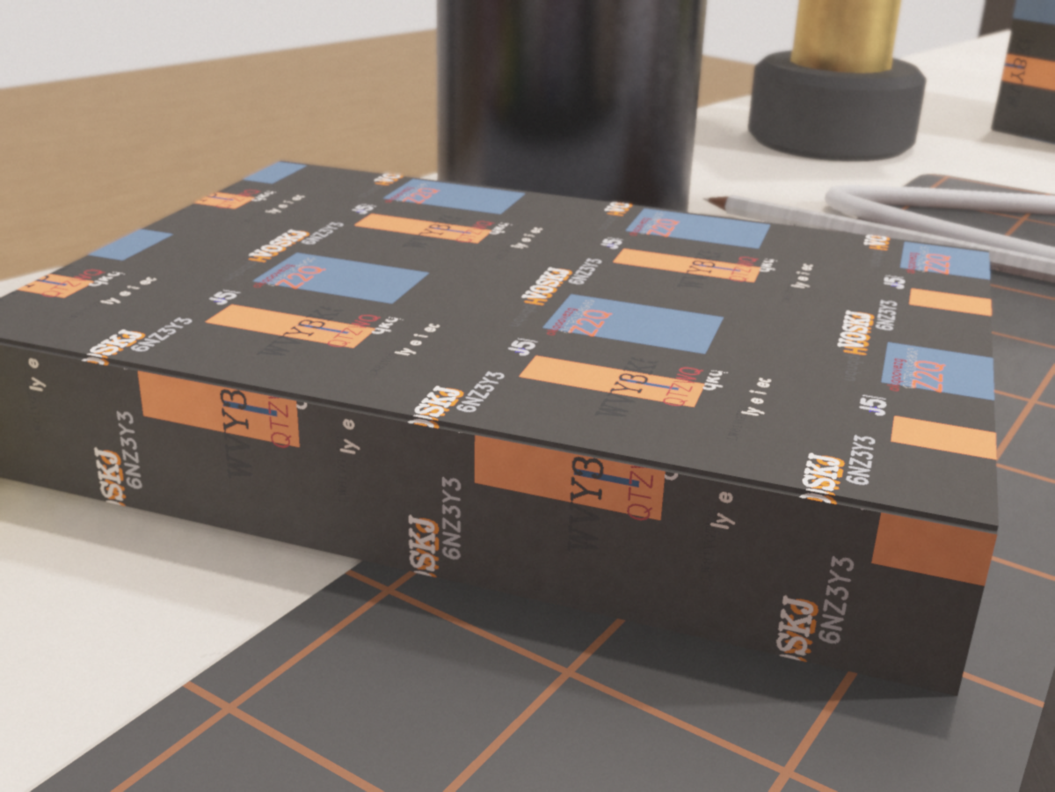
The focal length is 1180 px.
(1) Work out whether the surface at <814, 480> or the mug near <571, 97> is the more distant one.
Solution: The mug near <571, 97>
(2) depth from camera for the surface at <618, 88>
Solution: ~348 mm
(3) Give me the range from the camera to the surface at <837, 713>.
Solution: ~190 mm
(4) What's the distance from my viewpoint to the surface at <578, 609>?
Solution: ~212 mm
